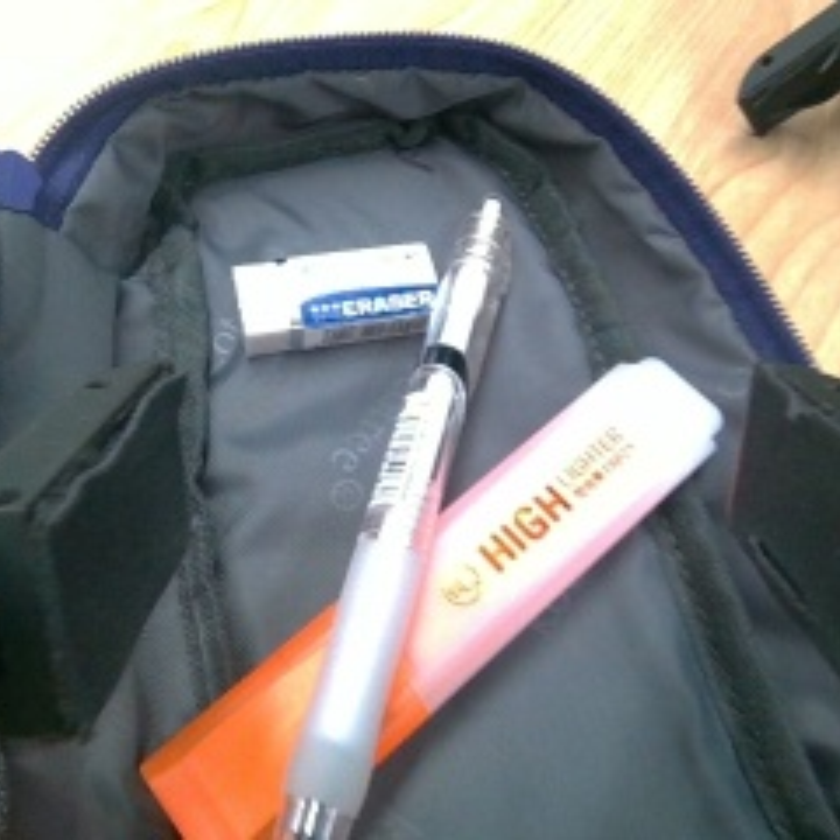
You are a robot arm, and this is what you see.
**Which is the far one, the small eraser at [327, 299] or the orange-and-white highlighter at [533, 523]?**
the small eraser

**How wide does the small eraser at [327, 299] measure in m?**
0.019 m

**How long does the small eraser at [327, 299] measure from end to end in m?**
0.042 m

